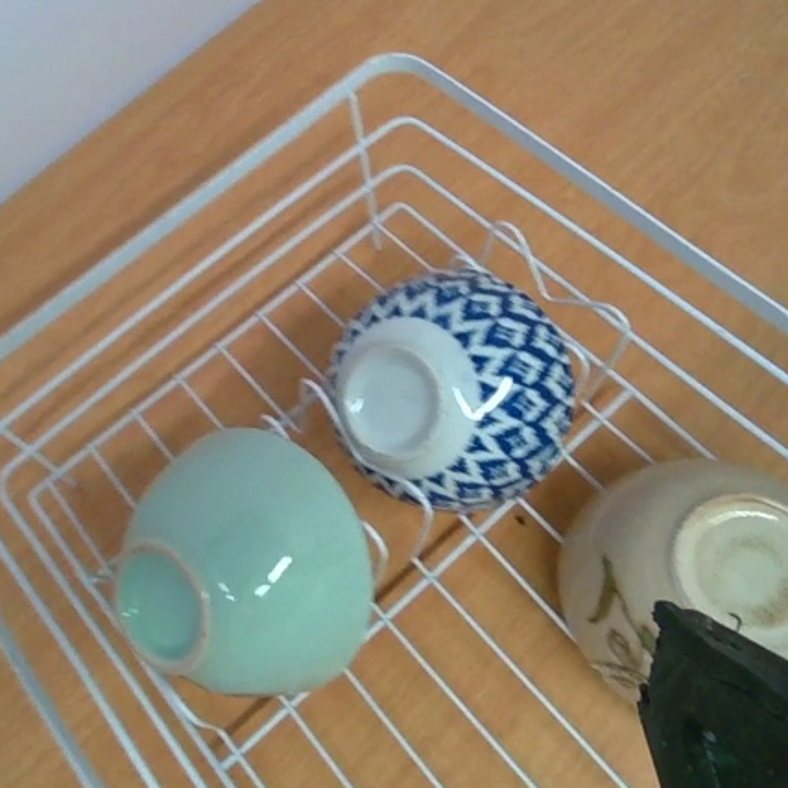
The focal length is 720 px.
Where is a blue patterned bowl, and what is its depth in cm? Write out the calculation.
Position in the image: (451, 371)
Edges: (419, 277), (488, 507)
Size in the image = √((488 − 419)² + (507 − 277)²) = 240 px
True size ≈ 10.3 cm
Depth = focal length × true size / size in the image = 720 × 10.3 / 240 = 30.9 cm
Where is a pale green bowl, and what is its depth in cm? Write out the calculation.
Position in the image: (246, 584)
Edges: (219, 691), (282, 438)
Size in the image = √((282 − 219)² + (691 − 438)²) = 261 px
True size ≈ 10.2 cm
Depth = focal length × true size / size in the image = 720 × 10.2 / 261 = 28.1 cm
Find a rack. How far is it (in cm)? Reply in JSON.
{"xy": [471, 722], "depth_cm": 32.9}
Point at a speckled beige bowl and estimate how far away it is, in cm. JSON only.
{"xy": [716, 537], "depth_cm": 27.5}
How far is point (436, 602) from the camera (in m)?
0.35
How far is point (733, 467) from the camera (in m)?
0.30
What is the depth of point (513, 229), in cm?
41.0
